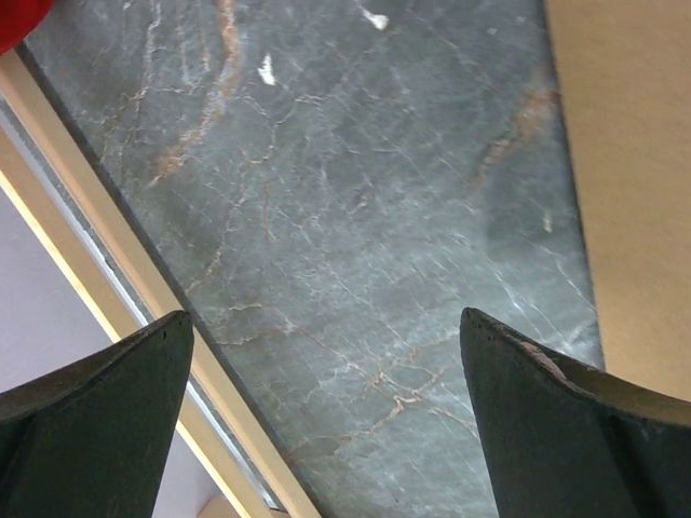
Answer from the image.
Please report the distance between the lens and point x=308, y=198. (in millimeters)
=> roughly 195 millimeters
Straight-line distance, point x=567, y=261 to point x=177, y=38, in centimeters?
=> roughly 16.9 centimeters
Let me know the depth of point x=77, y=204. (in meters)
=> roughly 0.233 meters
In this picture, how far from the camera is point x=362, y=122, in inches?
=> roughly 6.5 inches
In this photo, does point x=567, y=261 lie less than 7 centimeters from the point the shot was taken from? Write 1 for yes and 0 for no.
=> 0
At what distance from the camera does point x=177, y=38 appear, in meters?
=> roughly 0.183 meters
